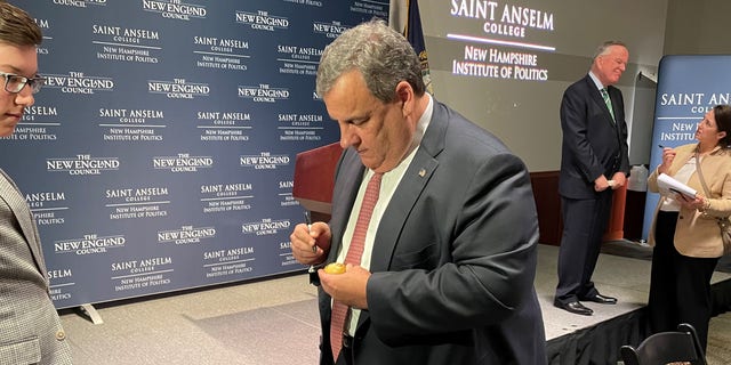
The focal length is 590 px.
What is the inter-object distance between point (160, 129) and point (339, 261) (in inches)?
104

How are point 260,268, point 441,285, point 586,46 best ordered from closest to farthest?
point 441,285, point 260,268, point 586,46

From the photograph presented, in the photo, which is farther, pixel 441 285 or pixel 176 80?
pixel 176 80

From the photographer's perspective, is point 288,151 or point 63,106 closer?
point 63,106

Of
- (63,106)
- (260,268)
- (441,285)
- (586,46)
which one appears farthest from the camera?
(586,46)

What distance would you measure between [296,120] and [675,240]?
8.52 feet

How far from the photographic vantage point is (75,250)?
3404mm

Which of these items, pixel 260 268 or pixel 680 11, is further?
pixel 680 11

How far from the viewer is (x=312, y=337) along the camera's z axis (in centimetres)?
336

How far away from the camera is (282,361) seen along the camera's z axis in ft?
9.85

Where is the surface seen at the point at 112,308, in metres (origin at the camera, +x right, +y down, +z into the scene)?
(-1.56, 0.78, 3.62)

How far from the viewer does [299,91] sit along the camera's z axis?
14.1ft

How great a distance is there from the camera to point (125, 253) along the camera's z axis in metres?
3.58

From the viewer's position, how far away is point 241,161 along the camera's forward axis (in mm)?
4051

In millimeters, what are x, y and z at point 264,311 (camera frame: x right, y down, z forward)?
(-638, 818, 3713)

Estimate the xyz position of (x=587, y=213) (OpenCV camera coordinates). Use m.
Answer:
(1.48, 0.21, 3.92)

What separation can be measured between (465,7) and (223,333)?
357cm

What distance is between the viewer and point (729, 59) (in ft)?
18.7

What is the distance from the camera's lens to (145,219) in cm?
363

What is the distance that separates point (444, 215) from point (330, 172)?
5.52 ft

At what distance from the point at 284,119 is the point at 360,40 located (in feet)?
10.4

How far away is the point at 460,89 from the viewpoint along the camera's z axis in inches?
213

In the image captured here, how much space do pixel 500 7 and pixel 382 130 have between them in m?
4.83
